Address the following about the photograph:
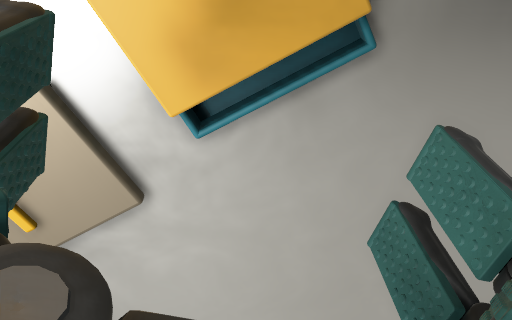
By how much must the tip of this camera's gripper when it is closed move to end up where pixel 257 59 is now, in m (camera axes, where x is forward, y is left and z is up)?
(0.058, -0.006, 0.041)

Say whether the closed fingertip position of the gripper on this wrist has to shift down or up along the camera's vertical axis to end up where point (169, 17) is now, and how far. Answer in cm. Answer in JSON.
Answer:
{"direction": "up", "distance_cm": 5.7}

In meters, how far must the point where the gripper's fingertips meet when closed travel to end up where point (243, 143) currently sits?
0.107

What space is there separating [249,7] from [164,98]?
2.25 inches

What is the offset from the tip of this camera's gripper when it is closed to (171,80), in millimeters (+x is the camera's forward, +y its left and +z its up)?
(61, 33, 33)

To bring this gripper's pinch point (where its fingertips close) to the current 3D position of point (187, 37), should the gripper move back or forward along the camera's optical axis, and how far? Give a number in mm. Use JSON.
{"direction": "forward", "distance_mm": 52}

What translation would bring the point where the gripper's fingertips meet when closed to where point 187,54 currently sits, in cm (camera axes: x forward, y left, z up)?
(5.6, 2.5, 4.3)

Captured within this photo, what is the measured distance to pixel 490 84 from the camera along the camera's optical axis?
224mm

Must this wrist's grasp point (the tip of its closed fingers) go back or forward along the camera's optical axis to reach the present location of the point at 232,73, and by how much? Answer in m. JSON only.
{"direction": "forward", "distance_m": 0.061}

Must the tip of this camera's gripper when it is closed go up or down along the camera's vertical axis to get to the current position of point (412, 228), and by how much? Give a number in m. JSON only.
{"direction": "down", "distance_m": 0.026}

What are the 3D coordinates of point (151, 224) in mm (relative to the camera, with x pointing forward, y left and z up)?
(263, 66, -41)

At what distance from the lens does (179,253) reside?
10.87 inches

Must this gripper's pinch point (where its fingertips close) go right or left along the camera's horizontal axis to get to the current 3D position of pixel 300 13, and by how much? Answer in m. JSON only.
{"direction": "right", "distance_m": 0.025}

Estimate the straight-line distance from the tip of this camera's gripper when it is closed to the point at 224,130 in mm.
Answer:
104

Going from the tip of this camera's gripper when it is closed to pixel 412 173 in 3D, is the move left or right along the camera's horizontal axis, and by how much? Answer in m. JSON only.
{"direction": "right", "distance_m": 0.056}

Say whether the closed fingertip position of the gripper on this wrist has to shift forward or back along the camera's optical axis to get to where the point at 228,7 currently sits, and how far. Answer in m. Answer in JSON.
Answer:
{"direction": "forward", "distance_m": 0.046}

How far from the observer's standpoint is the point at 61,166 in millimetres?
227

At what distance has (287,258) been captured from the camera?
28.3cm

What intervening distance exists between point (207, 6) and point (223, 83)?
0.035 metres

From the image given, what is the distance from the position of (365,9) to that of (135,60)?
4.06 inches
